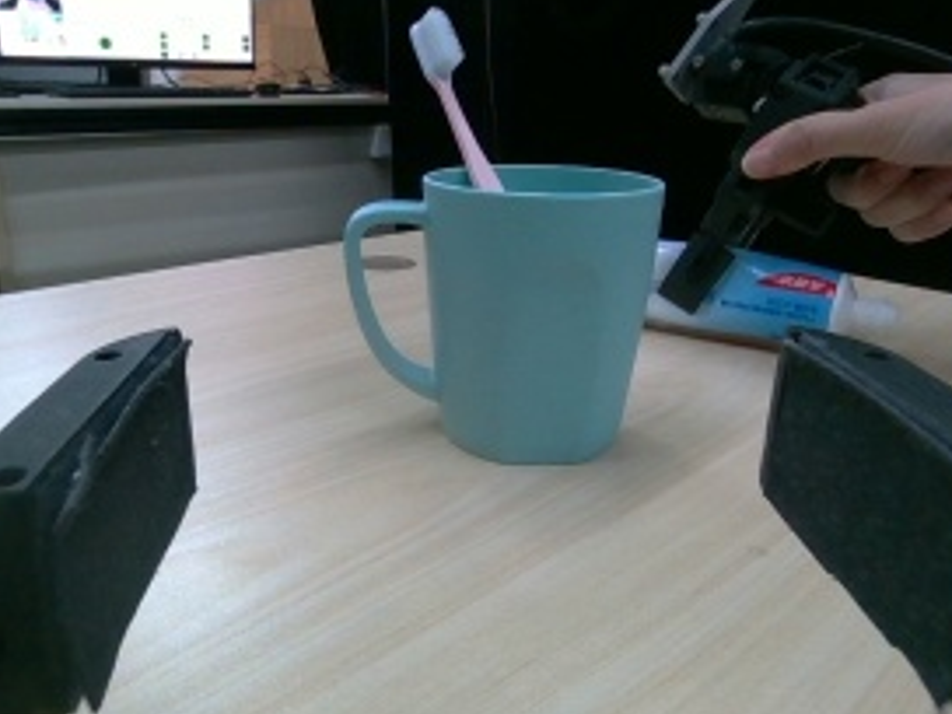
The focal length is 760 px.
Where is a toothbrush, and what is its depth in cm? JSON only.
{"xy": [435, 40], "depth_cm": 31.2}
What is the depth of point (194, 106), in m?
1.22
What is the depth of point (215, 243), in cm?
167.6
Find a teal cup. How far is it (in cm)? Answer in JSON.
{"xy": [540, 246], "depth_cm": 24.6}
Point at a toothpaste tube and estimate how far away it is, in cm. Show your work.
Position in the image: (775, 295)
Opposite edges: (767, 345), (779, 261)
Size in pixels = √((779 − 767)² + (345 − 261)²) = 85 px
Real size ≈ 4.3 cm
Depth = focal length × real size / size in pixels = 760 × 4.3 / 85 = 38.4 cm
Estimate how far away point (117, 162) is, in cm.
148.8
